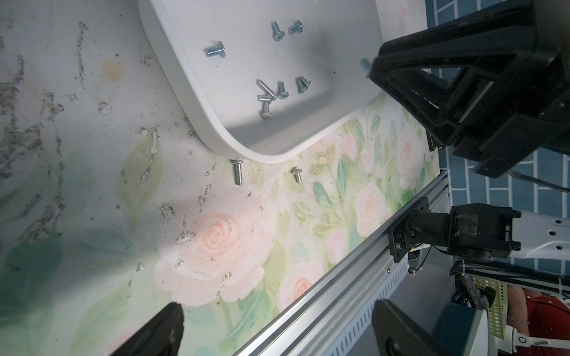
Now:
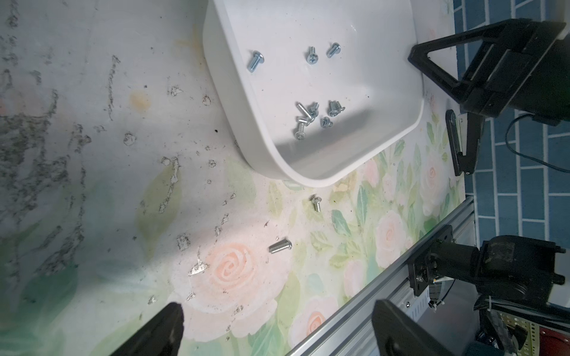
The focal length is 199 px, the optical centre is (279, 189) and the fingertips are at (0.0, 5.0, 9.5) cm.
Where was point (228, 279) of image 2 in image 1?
[215, 247]
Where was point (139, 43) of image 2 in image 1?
[106, 10]
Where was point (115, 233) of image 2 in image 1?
[97, 202]
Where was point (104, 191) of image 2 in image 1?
[82, 160]
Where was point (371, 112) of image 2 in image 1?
[337, 89]
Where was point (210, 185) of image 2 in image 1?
[191, 156]
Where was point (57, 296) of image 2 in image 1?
[42, 264]
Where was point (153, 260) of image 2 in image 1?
[138, 229]
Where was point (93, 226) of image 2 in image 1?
[74, 195]
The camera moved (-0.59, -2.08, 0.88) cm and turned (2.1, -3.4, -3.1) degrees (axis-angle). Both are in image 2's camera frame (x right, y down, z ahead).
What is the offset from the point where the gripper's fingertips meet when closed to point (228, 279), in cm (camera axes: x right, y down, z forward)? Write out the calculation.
In image 1: (215, 247)
Lens distortion: small
Corrected for the turn = (215, 247) rotated by (-2.1, 3.4, 3.1) degrees = (224, 251)
Shift in y = 251 - 279 = -28 px
Pixels from centre = 251 - 189 = 62 px
Depth = (focal length * move down - pixels from centre * move ahead) / shift = (199 * (-2.08) - 62 * 0.88) / (-28) = (-413.92 - 54.56) / (-28) = -468.48 / (-28) = 16.7 cm
Right of the camera: about -4.2 cm
Down from the camera: about 7.1 cm
From the fingertips = (right, down, depth) - fingertips = (-4.2, 7.1, 16.7) - (0.0, 5.0, 9.5) = (-4.2, 2.1, 7.2) cm
Between the fingers? no
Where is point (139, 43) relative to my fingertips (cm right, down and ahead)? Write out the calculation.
In image 1: (106, 10)
Lens distortion: small, but non-square pixels can throw off triangulation
Depth by eye: about 13.9 cm
Right of the camera: about -9.7 cm
Down from the camera: about -9.6 cm
From the fingertips = (right, down, depth) - fingertips = (-9.7, -9.6, 13.9) - (0.0, 5.0, 9.5) = (-9.7, -14.6, 4.4) cm
Between the fingers? no
